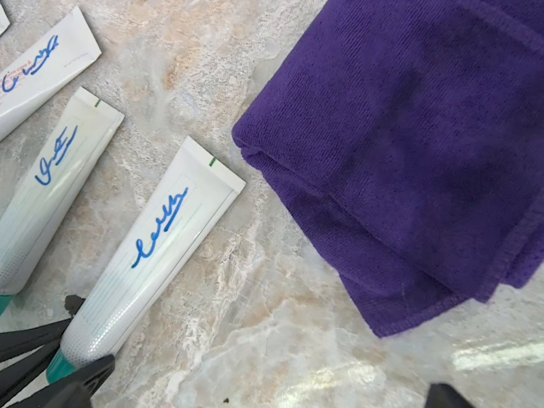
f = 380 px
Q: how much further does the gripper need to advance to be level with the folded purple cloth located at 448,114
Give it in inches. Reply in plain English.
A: The folded purple cloth: 4.4 in.
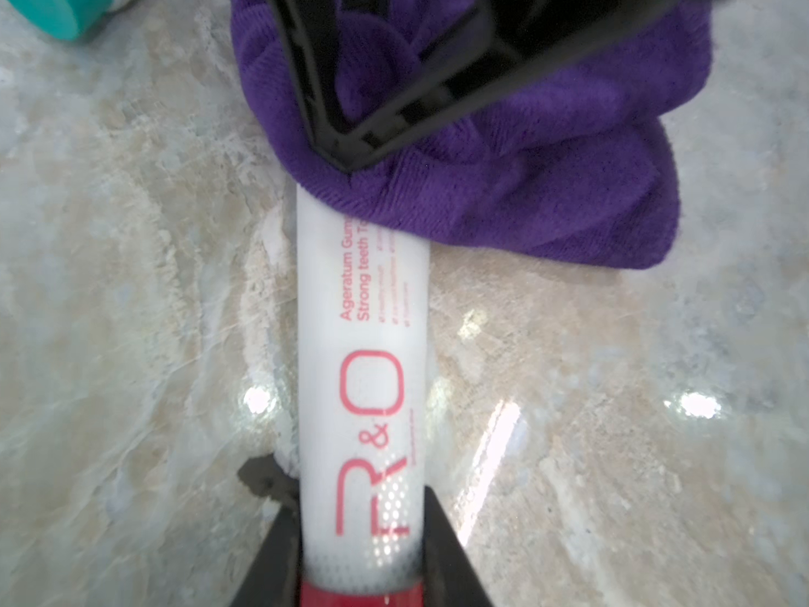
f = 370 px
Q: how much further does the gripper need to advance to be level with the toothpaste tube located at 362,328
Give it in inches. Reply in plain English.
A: The toothpaste tube located at 362,328: 0.4 in.
